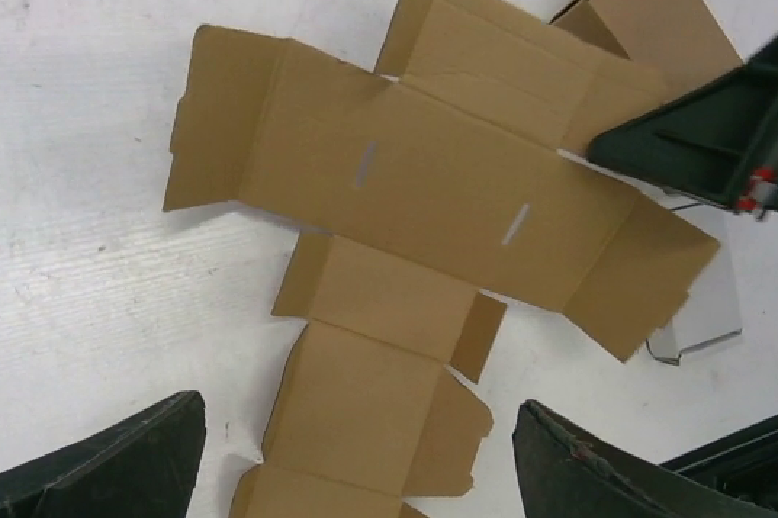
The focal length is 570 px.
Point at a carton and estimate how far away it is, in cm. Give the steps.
Location: (373, 425)
Opposite edges: (279, 391), (484, 436)
Apparent size = √((484 − 279)² + (436 − 391)²) = 210 px
Physical size ≈ 14.9 cm
Distance from the camera = focal length × physical size / apparent size = 570 × 14.9 / 210 = 40.4 cm
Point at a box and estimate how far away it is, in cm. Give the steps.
Location: (431, 167)
Opposite edges: (192, 56), (677, 217)
Apparent size = √((677 − 192)² + (217 − 56)²) = 511 px
Physical size ≈ 28.0 cm
Distance from the camera = focal length × physical size / apparent size = 570 × 28.0 / 511 = 31.2 cm
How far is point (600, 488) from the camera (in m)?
0.091
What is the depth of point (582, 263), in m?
0.367
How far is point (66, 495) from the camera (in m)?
0.085
